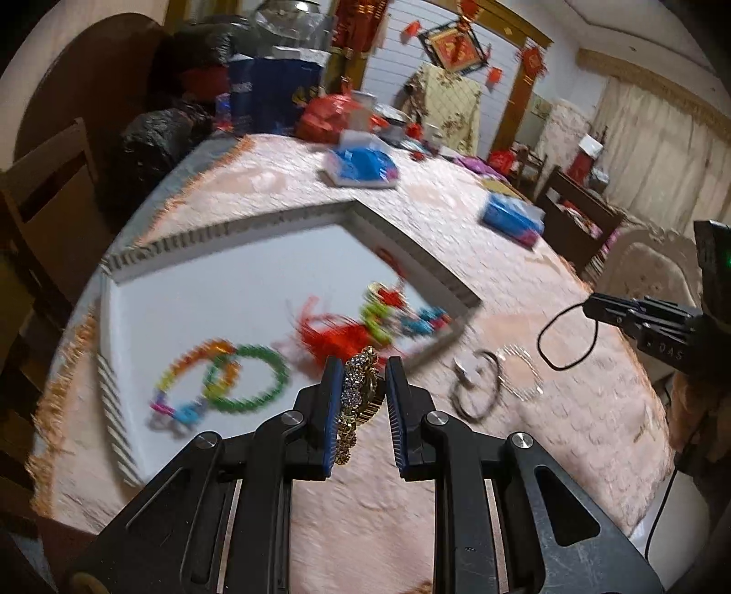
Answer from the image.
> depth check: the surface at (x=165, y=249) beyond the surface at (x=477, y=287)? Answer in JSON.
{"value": false}
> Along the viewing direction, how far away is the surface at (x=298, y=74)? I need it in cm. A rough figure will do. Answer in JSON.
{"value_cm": 60}
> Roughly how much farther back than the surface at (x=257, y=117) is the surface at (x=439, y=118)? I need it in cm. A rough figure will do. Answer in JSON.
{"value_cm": 172}
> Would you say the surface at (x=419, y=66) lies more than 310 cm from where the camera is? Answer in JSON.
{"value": false}
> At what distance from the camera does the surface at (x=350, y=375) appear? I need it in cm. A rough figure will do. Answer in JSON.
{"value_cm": 12}
